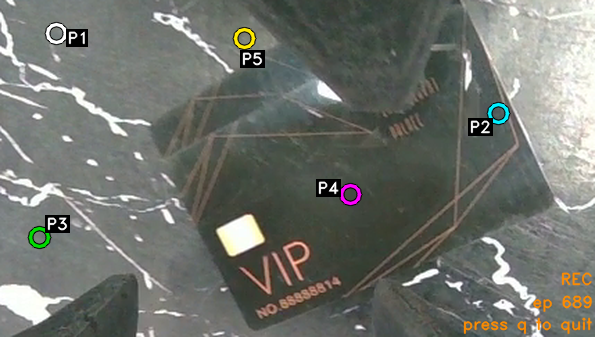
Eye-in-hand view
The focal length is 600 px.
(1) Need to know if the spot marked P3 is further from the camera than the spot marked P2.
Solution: yes
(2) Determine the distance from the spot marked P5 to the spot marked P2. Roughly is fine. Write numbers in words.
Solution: three inches
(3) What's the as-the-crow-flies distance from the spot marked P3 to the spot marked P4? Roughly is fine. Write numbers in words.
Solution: four inches
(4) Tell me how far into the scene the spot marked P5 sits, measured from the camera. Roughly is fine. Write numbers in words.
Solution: six inches
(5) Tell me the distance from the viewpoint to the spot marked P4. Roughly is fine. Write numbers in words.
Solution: six inches
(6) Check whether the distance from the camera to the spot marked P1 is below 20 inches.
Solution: yes
